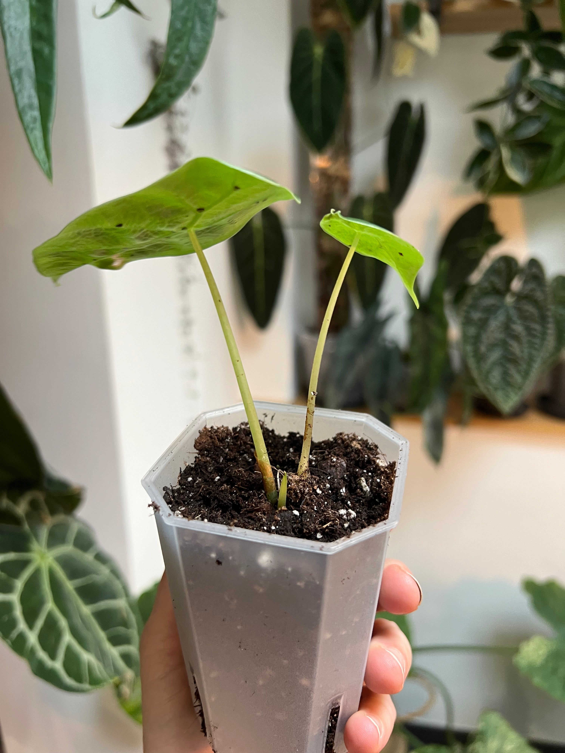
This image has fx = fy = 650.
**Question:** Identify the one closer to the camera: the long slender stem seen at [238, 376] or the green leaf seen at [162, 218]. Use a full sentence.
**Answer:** Looking at the long slender stem seen at [238, 376] and the green leaf seen at [162, 218], what sits nearer the lens is the green leaf.

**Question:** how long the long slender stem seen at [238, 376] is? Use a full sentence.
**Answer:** The true length of the long slender stem seen at [238, 376], not its pixel size, is 8.6 cm.

